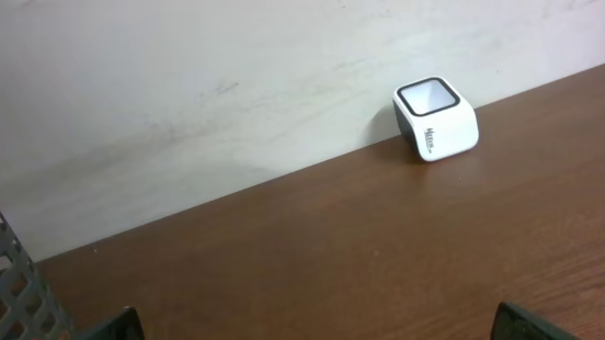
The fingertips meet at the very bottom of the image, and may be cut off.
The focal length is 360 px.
Calculate the end-effector-frame translation, excluding approach, that aligns the gripper with the grey basket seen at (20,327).
[a] right: 25.3 centimetres and down: 15.6 centimetres
[b] right: 25.3 centimetres and up: 15.6 centimetres
[c] left: 25.3 centimetres and up: 15.6 centimetres
[d] left: 25.3 centimetres and down: 15.6 centimetres
[d]
If the gripper moves 7.3 centimetres in the direction it points, is it still short of the grey basket, or not?
[a] No
[b] Yes
[b]
